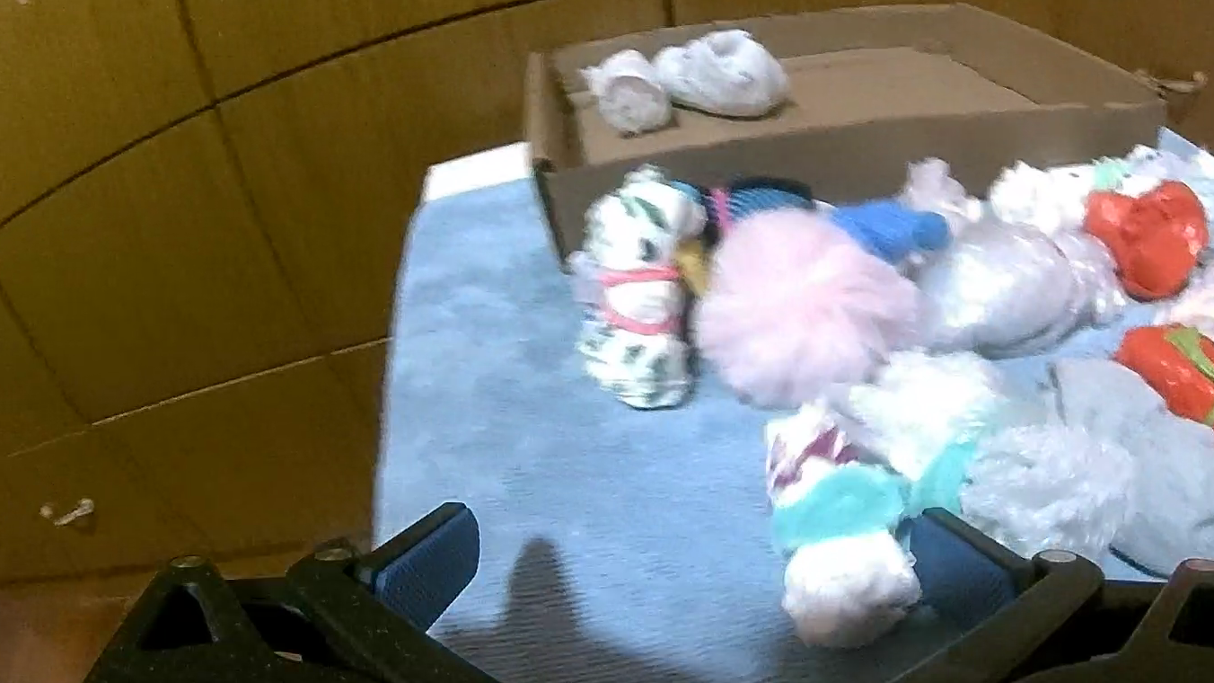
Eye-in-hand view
If the camera had to dodge the cardboard box at pixel [863, 131], which way should it dodge, right or left? Answer: left
Splitting the photo down the middle, which half would be safe to throw away if the pink fluffy ball is needed, right or left? Answer: left
